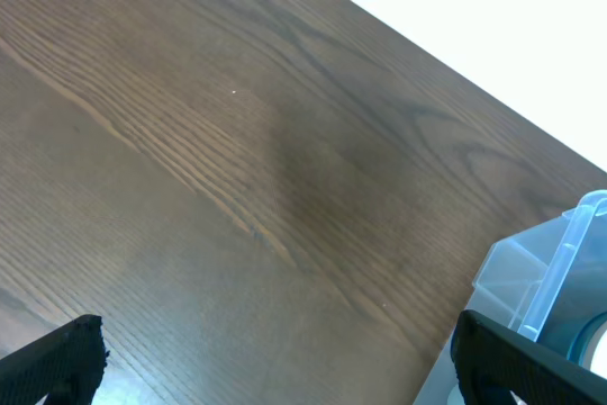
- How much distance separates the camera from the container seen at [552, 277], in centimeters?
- 28.9 cm.
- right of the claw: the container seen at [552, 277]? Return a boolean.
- True
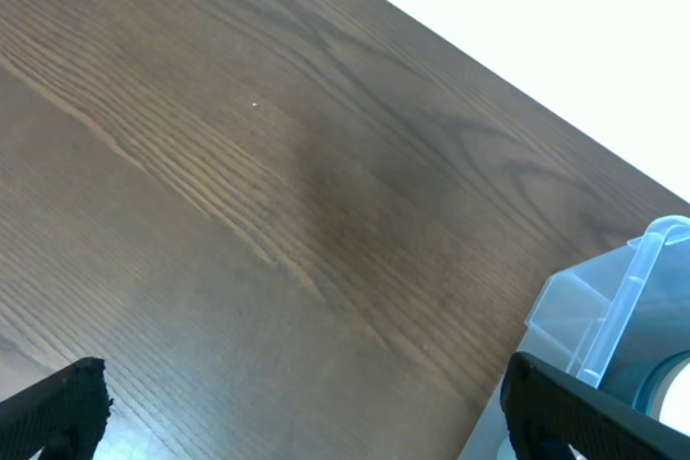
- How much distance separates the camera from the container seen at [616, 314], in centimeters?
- 29.0 cm.
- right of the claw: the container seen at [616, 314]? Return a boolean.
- True
